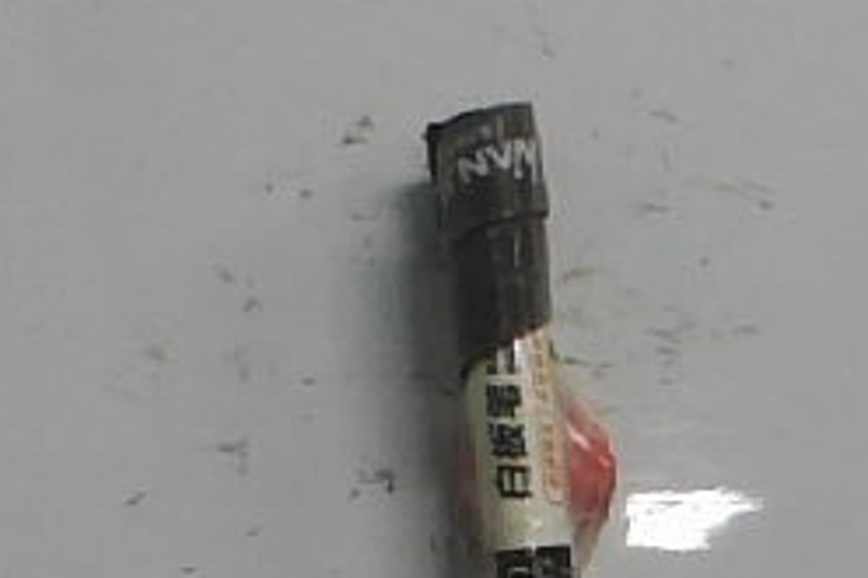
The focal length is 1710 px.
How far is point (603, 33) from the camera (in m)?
0.335
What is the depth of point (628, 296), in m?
0.331
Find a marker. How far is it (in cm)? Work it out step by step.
Position in the image: (484, 155)
Opposite edges: (469, 449), (566, 435)
Size in pixels = √((566 - 469)² + (449 - 435)²) = 98 px
Real size ≈ 1.8 cm
Distance from the camera = focal length · real size / size in pixels = 1710 · 1.8 / 98 = 31.4 cm
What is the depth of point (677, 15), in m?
0.335
